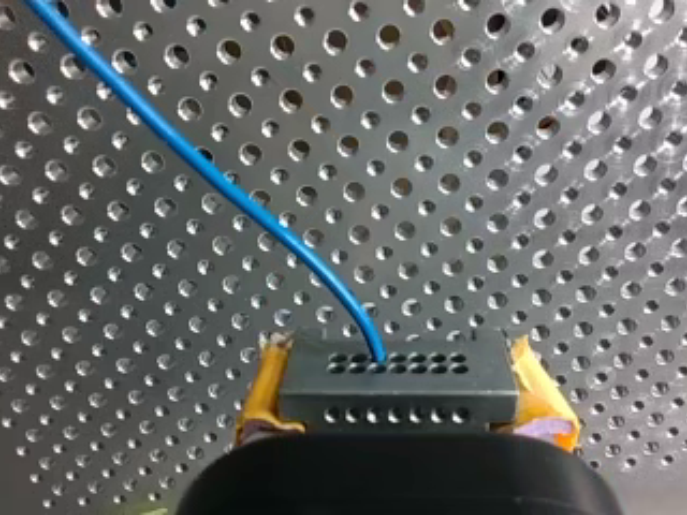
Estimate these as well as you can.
Prompt: Give the depth of the surface at (664, 67) relative to the camera. Report lengths in centimeters. Roughly is fine.
Response: about 25cm

Prompt: So how far away from us is the surface at (653, 453) in this picture? Report lengths in centimeters. Roughly is fine.
Response: about 34cm

Prompt: Checking: how far is the black connector at pixel (396, 385) from the surface at (346, 131)? Report lengths in centimeters. Roughly is fine.
Response: about 17cm

Prompt: distance from camera to the black connector at pixel (396, 385)? Report lengths in centimeters. Roughly is fine.
Response: about 11cm

Prompt: How far is the surface at (664, 67) away from the surface at (224, 404)? Report lengths in centimeters. Roughly is fine.
Response: about 25cm

Prompt: The surface at (653, 453) to the surface at (125, 428), how far? Report lengths in centimeters. Roughly is fine.
Response: about 28cm

Prompt: The surface at (138, 447) — depth? Report lengths in centimeters. Roughly is fine.
Response: about 35cm

Prompt: What's farther from the viewpoint: the surface at (346, 131) or the surface at (125, 428)?
Response: the surface at (125, 428)

